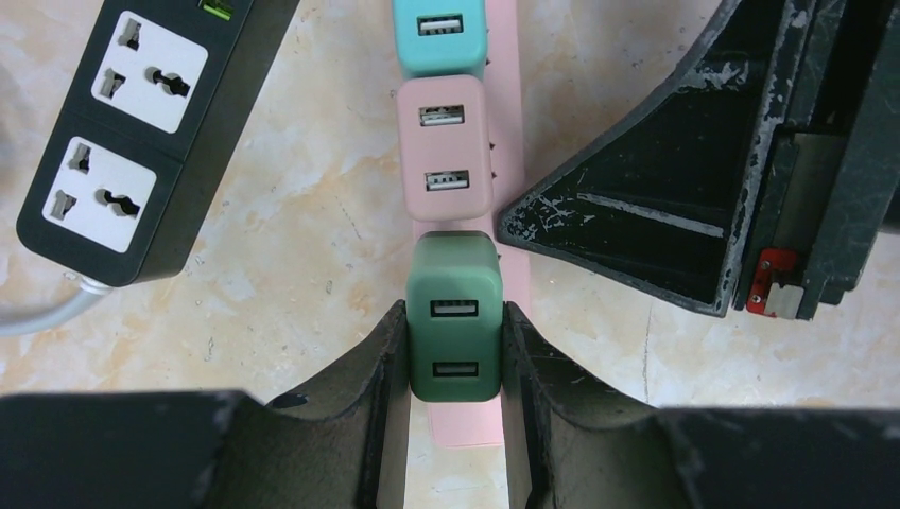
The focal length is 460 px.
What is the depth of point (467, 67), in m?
0.121
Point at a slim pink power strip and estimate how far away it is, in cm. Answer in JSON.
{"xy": [467, 423], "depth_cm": 18.4}
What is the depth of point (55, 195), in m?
0.169
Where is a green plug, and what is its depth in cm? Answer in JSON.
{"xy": [454, 285], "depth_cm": 11.9}
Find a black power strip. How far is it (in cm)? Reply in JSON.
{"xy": [154, 119], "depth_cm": 16.7}
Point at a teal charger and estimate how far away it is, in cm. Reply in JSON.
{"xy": [438, 25], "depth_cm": 11.7}
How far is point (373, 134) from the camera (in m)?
0.199
